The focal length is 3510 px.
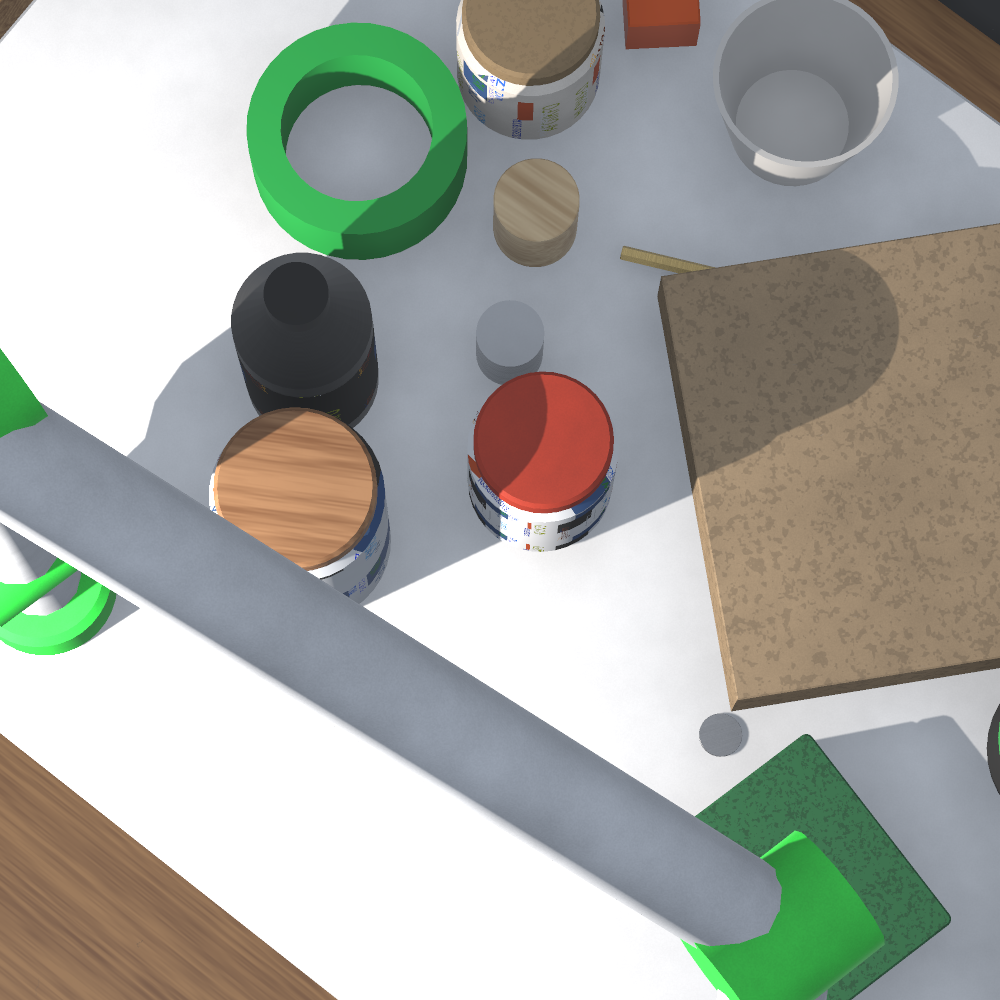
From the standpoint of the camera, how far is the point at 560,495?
165.7 centimetres

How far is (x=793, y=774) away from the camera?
5.578 feet

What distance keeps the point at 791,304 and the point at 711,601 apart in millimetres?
153

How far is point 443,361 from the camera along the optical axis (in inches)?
69.90

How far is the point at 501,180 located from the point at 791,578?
0.244 meters

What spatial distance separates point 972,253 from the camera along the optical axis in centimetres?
174.6

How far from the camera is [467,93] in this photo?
1774 mm

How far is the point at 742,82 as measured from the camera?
1.786 metres

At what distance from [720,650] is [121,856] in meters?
0.895

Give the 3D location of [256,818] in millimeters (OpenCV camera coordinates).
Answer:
(-120, 157, 1729)

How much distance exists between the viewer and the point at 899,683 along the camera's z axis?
174.0cm

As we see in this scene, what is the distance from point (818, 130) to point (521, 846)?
0.397 metres

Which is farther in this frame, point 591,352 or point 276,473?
point 591,352

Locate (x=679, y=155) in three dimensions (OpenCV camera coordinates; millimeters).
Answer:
(92, -176, 1798)

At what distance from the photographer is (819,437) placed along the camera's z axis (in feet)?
5.665

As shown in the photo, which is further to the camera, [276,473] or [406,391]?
[406,391]

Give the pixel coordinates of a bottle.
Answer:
[306, 338]
